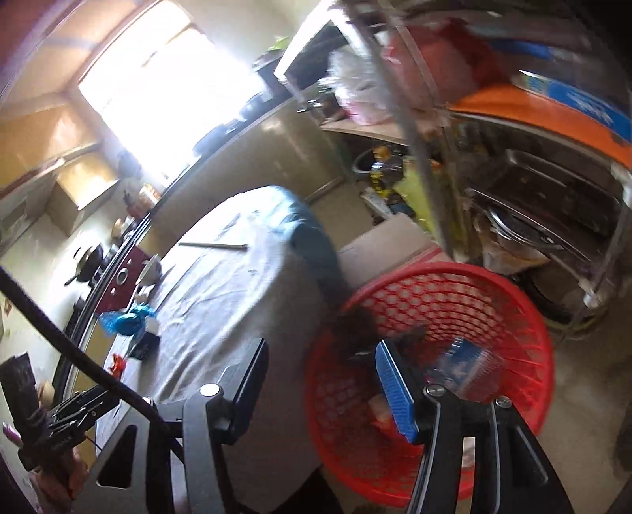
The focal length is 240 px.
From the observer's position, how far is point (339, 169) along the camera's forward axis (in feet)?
5.18

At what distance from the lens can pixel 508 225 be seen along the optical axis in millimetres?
309

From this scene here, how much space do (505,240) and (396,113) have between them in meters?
0.33

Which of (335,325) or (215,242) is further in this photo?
(215,242)

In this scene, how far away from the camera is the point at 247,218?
47.4 centimetres

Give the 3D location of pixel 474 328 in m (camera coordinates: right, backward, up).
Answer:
(0.181, -0.239, -0.058)

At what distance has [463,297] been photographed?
0.23 m

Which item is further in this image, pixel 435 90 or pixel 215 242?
pixel 215 242

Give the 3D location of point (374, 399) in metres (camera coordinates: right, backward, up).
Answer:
(0.063, -0.253, -0.139)

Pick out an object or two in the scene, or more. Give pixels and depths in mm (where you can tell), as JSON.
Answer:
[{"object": "cardboard box", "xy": [387, 241], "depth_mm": 485}, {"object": "red mesh basket", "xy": [434, 300]}, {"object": "blurred blue packet", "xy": [462, 360], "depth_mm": 235}, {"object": "metal rack", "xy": [533, 178]}]

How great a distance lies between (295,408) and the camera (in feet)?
0.76

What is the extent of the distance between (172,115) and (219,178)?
989 millimetres

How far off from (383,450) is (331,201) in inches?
61.79

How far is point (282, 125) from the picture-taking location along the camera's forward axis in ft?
4.26

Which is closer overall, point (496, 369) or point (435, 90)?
point (496, 369)

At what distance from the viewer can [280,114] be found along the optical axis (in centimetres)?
125.8

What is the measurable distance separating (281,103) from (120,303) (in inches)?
57.55

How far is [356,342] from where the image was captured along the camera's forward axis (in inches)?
10.97
